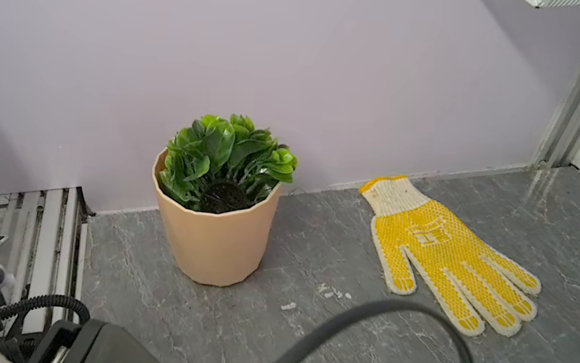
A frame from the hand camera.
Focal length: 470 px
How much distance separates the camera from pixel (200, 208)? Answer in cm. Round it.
48 centimetres or so.
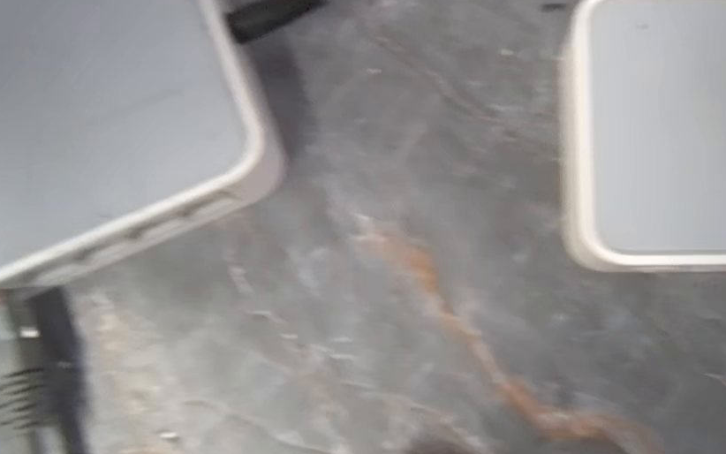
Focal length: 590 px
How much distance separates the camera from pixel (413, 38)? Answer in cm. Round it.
18 centimetres or so.
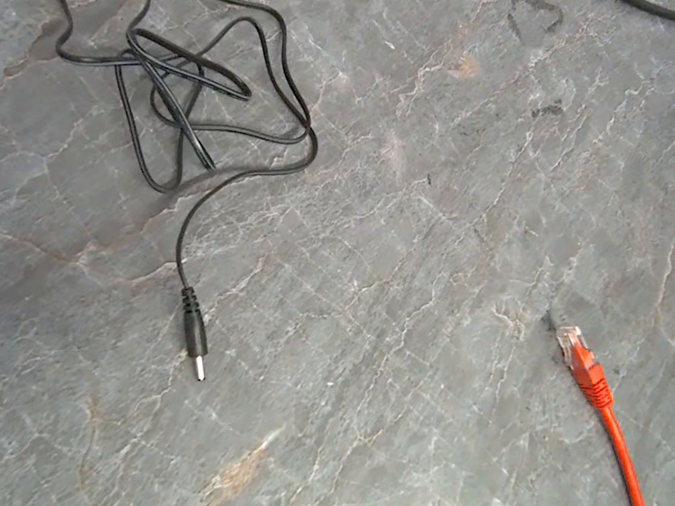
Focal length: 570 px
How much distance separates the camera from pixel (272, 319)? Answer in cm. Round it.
25 centimetres or so.
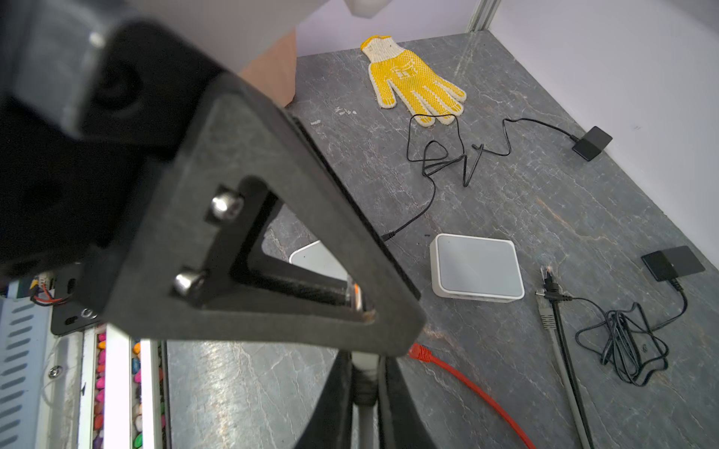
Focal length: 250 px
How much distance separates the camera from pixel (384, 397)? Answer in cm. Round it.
7 centimetres or so.
